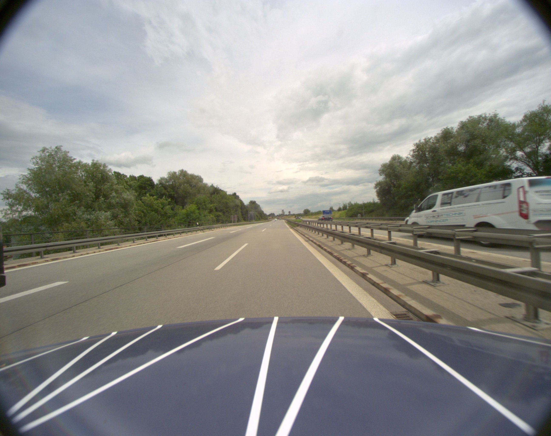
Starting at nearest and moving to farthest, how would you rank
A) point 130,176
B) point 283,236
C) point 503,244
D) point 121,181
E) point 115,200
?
point 503,244 → point 283,236 → point 115,200 → point 121,181 → point 130,176

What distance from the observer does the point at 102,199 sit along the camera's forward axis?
86.8ft

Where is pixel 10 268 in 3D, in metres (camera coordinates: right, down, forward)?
(-2.80, 0.51, 2.04)

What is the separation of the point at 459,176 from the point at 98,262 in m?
34.3

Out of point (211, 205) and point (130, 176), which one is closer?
point (211, 205)

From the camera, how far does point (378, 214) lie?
150ft

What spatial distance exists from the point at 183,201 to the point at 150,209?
2754cm

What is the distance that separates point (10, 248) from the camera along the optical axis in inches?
80.5

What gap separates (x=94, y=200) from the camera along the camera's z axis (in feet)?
90.1

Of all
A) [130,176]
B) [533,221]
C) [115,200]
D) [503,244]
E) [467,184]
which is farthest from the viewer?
[130,176]

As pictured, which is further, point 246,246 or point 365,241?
point 246,246

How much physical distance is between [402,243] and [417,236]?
3.08 meters

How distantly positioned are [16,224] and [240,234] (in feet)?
63.1

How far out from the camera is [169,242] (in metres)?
14.7

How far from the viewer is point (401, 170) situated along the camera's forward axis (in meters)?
40.4

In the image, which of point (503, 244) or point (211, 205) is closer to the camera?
point (503, 244)

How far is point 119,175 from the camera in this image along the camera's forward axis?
192 ft

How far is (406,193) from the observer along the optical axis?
30.4 metres

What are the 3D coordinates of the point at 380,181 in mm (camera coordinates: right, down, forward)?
(22227, -8295, 41255)

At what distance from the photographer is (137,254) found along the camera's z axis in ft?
32.9

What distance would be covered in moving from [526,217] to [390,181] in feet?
134

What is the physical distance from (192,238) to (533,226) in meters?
19.4

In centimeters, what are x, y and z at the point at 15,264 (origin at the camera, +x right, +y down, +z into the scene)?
(-283, 48, 209)
